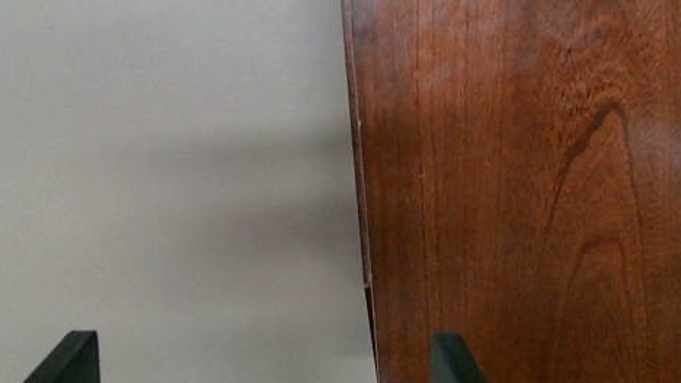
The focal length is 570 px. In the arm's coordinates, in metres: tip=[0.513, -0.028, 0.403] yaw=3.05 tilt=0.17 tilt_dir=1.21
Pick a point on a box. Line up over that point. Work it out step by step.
Box: pixel (558, 156)
Spot straight below the gripper: (309, 92)
Error right in the picture ≈ 0.163 m
Error up in the picture ≈ -0.004 m
Picture right, in the arm's axes = (cos(yaw), sin(yaw)) = (cos(3.05), sin(3.05)) = (-0.996, 0.091)
Picture up, in the arm's axes = (-sin(yaw), cos(yaw)) = (-0.091, -0.996)
Move = error right × picture right + error up × picture up = 0.163 × (-0.996, 0.091) + (-0.004) × (-0.091, -0.996) = (-0.162, 0.019) m
Target = tip + move = (0.513, -0.028) + (-0.162, 0.019) = (0.351, -0.009) m
Length of the move = √((-0.162)² + 0.019²) = 0.163 m
Lined up before the move (within 0.02 m)? 0.163 ≥ 0.02, so no
